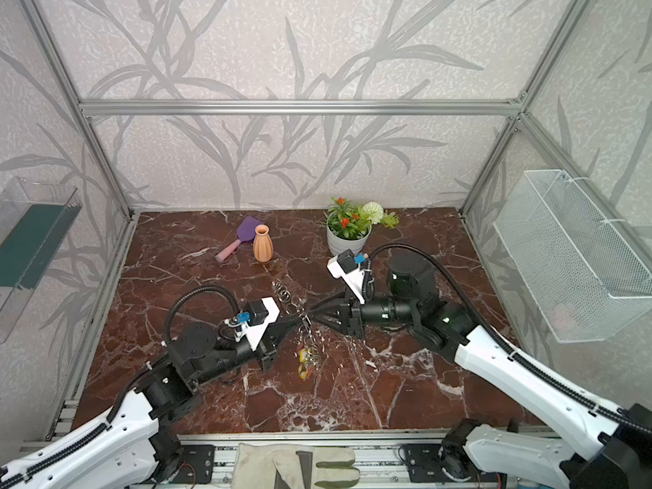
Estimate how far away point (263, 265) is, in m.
1.087
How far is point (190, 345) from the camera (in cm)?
51.9
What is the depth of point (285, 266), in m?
1.085
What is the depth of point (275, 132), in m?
1.048
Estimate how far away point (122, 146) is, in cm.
106.9
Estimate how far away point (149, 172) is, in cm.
114.8
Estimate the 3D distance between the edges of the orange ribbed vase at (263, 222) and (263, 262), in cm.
12.6
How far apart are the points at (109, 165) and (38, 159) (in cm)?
26.7
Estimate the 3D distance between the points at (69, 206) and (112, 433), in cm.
48.0
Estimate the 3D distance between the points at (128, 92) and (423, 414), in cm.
108.9
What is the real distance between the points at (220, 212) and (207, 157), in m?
0.207
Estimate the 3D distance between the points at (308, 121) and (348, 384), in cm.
71.4
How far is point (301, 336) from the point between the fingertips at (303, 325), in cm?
2.8
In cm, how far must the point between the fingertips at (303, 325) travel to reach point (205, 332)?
19.2
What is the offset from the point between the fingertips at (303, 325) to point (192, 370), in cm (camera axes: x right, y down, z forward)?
-17.3, 4.1, -11.1
